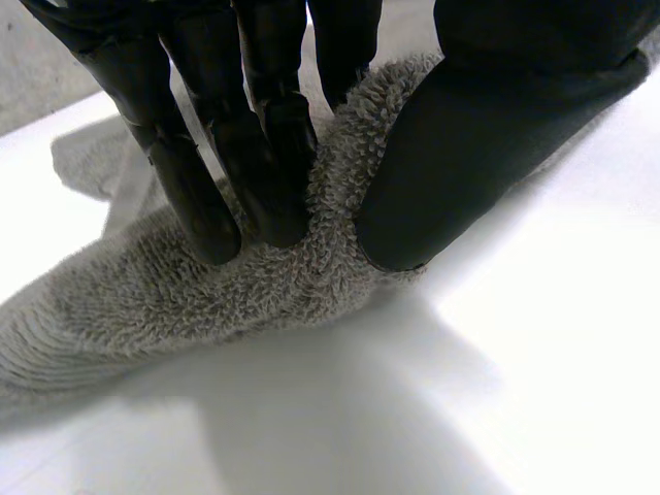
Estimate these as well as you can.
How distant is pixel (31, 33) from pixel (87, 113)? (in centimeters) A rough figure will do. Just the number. 12
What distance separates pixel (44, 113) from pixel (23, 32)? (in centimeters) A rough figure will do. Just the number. 9
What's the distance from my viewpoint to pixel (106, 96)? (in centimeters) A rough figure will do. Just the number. 52
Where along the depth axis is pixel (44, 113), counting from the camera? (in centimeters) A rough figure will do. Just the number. 53
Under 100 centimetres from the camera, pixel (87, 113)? yes
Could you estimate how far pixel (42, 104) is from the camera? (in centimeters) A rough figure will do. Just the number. 53
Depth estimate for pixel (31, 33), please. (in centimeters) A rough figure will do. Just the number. 49
